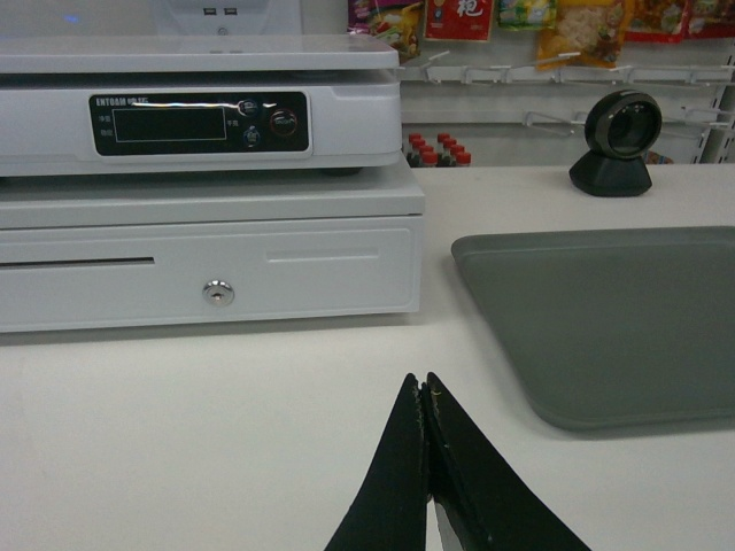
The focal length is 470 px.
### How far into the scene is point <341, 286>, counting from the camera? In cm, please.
Around 35.1 centimeters.

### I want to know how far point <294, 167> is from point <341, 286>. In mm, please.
Roughly 94 millimeters.

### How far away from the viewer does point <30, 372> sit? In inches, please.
Roughly 12.8 inches.

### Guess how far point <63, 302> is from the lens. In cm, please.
33.5 centimeters.

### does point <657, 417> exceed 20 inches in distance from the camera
no

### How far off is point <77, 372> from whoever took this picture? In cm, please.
32.6 centimeters, roughly.

